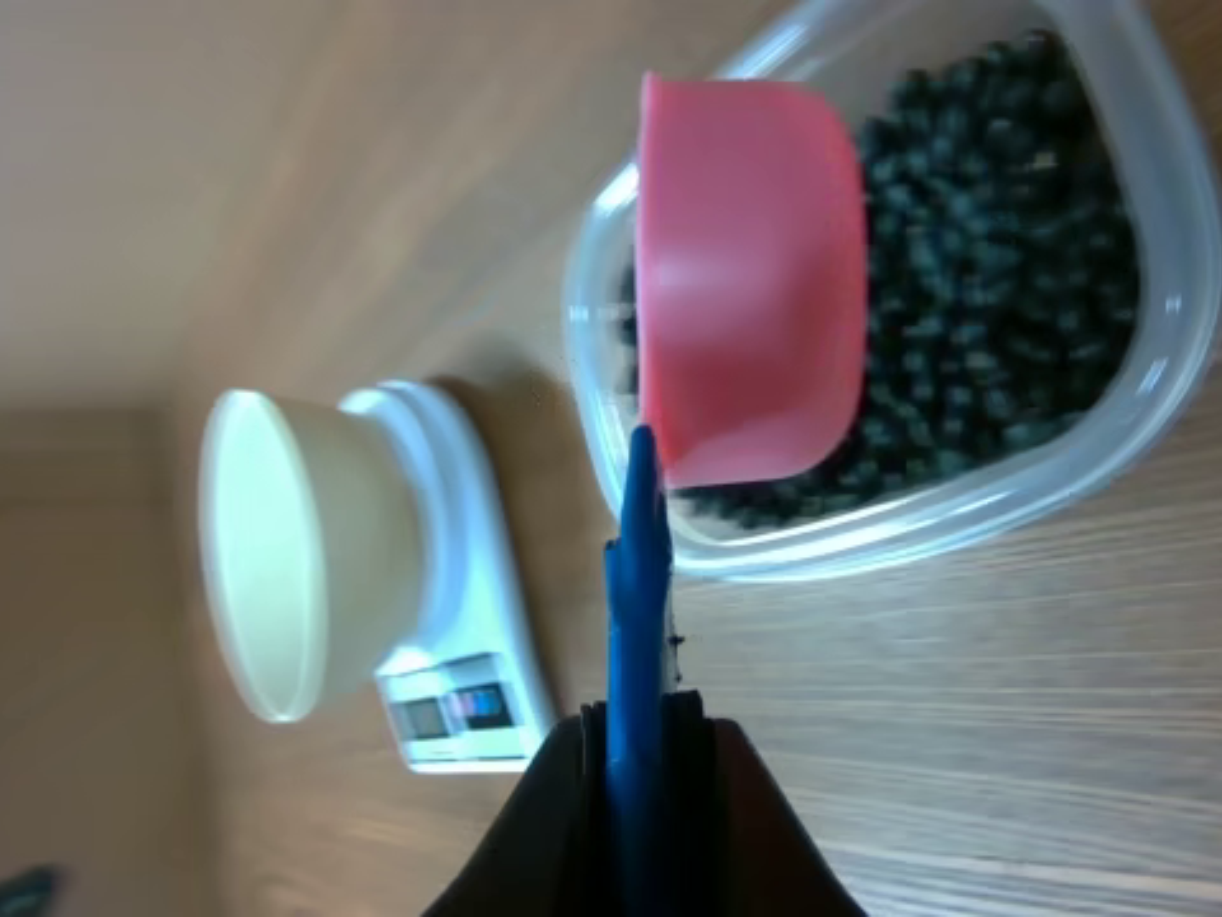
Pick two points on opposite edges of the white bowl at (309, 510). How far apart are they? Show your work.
Physical size ≈ 14.0 cm
Opposite edges: (311, 406), (311, 709)
Apparent size = 709 - 406 = 303 px
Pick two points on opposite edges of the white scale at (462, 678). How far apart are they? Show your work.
Physical size ≈ 21.2 cm
Opposite edges: (384, 383), (484, 770)
Apparent size = √((484 - 384)² + (770 - 383)²) = 400 px
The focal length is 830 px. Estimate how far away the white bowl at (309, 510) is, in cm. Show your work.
Depth = focal length · physical size / apparent size = 830 · 14.0 / 303 = 38.3 cm
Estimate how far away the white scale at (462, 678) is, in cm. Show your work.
Depth = focal length · physical size / apparent size = 830 · 21.2 / 400 = 44.0 cm
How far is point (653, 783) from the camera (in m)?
0.076
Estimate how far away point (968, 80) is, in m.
0.183
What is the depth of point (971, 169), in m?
0.187
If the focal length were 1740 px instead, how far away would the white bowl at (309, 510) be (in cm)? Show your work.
Depth = focal length · physical size / apparent size = 1740 · 14.0 / 303 = 80.4 cm
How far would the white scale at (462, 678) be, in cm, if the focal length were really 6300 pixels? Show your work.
Depth = focal length · physical size / apparent size = 6300 · 21.2 / 400 = 333.9 cm
